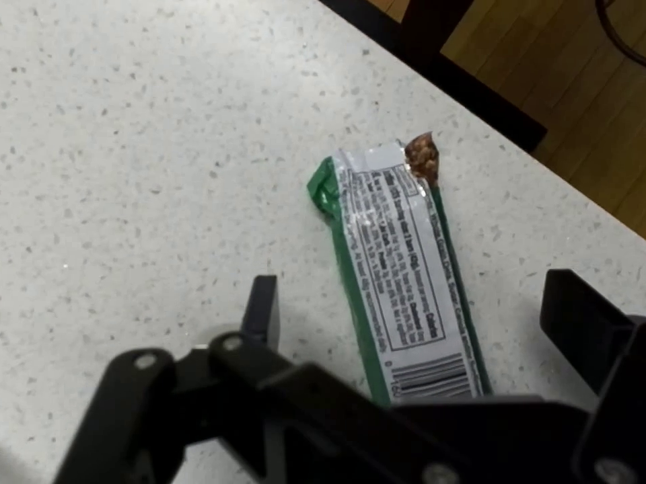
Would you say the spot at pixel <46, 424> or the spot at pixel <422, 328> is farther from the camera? the spot at pixel <46, 424>
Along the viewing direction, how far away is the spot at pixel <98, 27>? 189 mm
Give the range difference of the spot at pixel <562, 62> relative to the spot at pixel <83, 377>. 841 mm
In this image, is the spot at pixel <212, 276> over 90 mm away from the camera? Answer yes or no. yes
